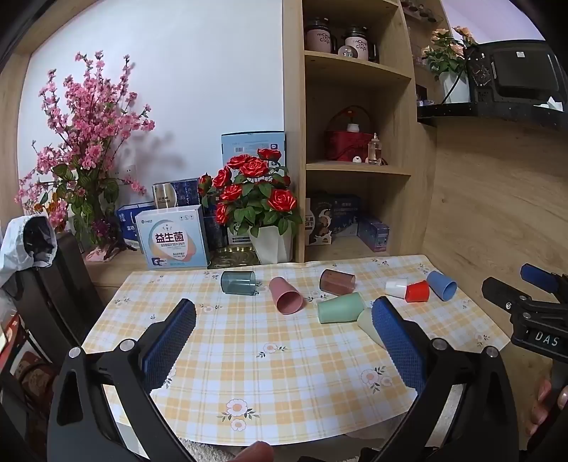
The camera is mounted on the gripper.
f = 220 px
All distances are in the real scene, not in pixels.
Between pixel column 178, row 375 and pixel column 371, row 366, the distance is 39.3 centimeters.
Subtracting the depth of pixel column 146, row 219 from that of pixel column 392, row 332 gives -60.9 centimeters.
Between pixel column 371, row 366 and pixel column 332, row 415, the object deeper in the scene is pixel column 371, row 366.
